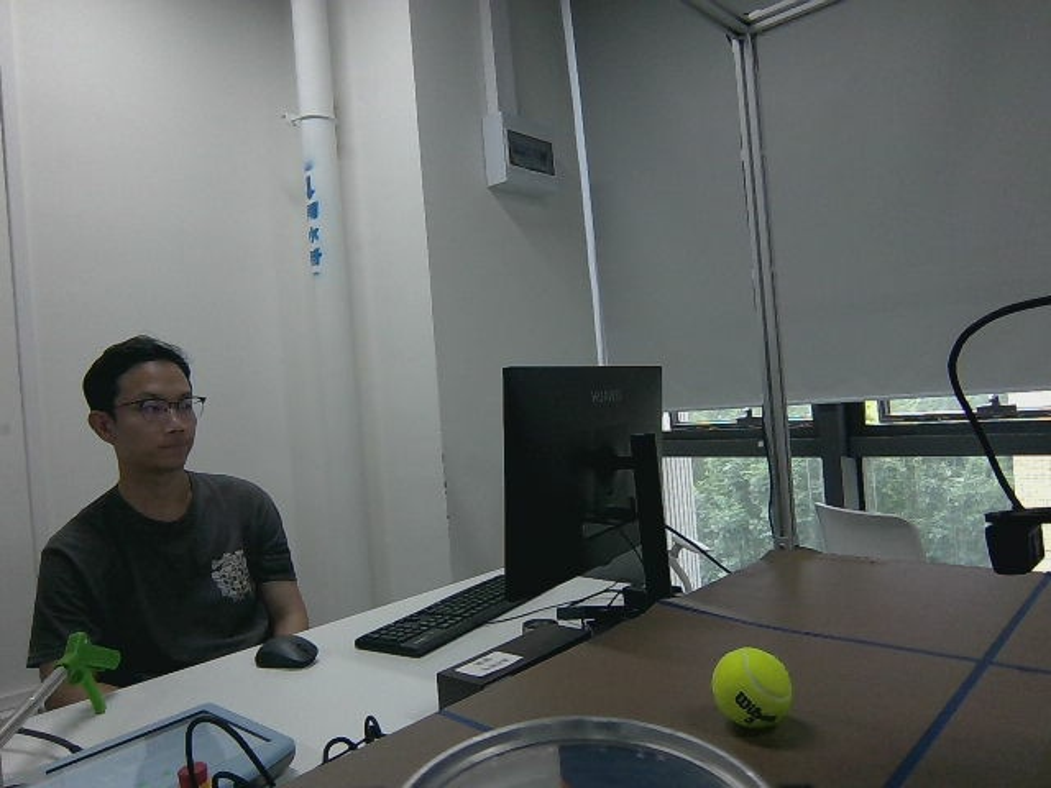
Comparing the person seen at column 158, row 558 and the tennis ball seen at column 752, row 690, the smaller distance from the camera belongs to the tennis ball.
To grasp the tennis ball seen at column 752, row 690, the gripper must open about 7 cm.
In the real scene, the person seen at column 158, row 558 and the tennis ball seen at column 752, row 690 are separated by 120 cm, point to point.
